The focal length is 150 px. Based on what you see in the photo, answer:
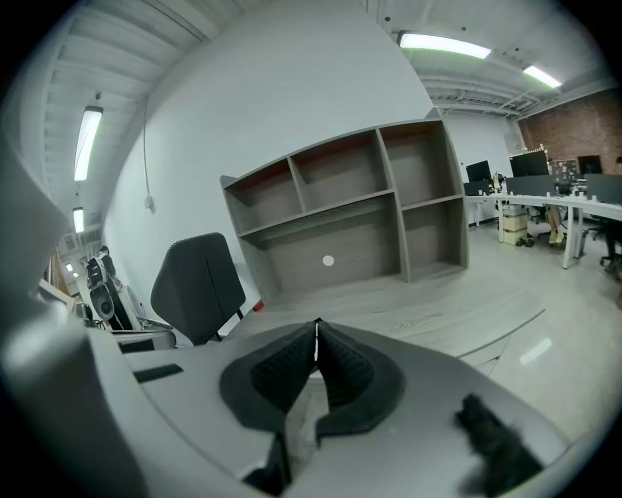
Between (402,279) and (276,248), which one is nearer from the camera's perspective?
(402,279)

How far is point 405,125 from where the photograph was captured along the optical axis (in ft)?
1.202

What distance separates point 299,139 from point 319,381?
0.822 metres

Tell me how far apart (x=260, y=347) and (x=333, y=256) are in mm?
610

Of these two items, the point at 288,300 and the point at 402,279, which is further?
the point at 288,300

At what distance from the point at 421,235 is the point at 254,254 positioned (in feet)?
2.423

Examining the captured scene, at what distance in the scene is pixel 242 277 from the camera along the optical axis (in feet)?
2.699

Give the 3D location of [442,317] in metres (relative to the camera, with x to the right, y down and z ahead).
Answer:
(0.338, 0.178, 0.291)

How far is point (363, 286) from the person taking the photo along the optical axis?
1.908ft

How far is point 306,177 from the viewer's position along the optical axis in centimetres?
60.0

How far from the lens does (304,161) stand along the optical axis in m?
0.555

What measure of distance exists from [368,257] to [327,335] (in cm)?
58.6

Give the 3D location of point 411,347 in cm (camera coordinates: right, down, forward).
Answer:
(5.2, 5.1, 6.0)

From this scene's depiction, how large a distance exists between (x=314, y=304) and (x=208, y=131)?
42.68 inches

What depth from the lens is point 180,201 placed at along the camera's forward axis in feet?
2.690

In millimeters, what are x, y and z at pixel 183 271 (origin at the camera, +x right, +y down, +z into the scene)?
(-452, 79, 443)

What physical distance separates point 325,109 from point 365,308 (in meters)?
0.797

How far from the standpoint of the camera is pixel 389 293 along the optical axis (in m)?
0.479

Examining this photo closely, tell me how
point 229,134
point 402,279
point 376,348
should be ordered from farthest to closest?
point 229,134
point 402,279
point 376,348

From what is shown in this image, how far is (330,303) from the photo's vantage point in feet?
1.772

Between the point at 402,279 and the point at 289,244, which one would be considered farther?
the point at 289,244

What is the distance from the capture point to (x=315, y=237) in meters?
0.659

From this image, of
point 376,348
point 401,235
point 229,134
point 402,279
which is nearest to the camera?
point 376,348
